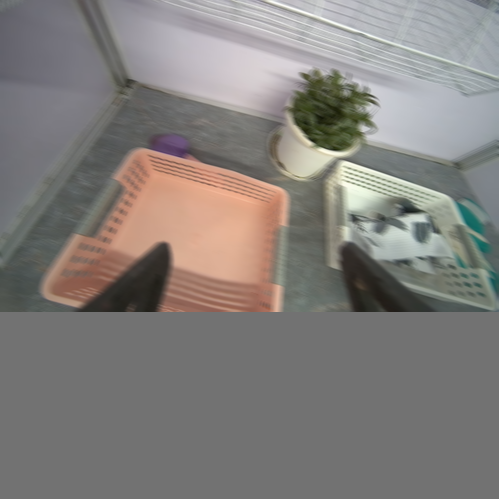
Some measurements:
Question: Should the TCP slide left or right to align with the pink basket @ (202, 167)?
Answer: Confirmed: left.

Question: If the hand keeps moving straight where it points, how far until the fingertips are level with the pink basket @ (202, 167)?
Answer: 8.9 inches in the pointing direction.

